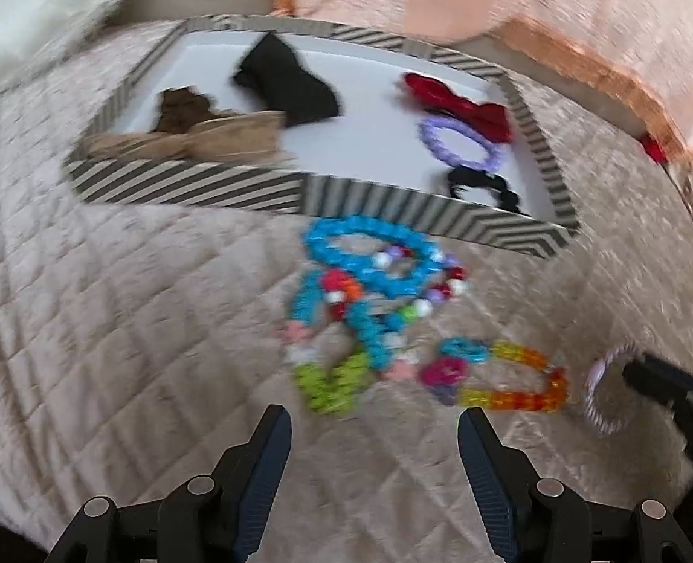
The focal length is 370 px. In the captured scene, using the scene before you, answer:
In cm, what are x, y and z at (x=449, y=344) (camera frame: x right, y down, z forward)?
(5.2, 3.1, 18.3)

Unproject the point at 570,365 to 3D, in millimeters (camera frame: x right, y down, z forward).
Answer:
(139, 49, 198)

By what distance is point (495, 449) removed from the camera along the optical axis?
8.4 cm

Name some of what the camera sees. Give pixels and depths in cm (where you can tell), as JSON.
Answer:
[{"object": "orange-yellow bead bracelet", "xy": [511, 397]}, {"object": "striped tray", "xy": [185, 192], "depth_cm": 19.5}]

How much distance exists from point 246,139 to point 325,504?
7.78 inches

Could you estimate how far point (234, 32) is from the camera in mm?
299

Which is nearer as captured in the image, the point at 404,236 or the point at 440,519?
the point at 440,519

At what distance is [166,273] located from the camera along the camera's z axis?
0.593 ft

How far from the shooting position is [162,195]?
195 millimetres

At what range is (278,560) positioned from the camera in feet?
0.41

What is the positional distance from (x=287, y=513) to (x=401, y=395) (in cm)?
7.6

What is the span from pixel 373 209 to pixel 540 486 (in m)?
0.17

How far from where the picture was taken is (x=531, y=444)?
0.17 meters

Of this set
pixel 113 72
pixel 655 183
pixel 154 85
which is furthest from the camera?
pixel 655 183

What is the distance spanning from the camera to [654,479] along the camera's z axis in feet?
0.54

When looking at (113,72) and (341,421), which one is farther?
(113,72)

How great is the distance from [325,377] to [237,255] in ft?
0.27

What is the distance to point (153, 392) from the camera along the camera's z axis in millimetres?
148
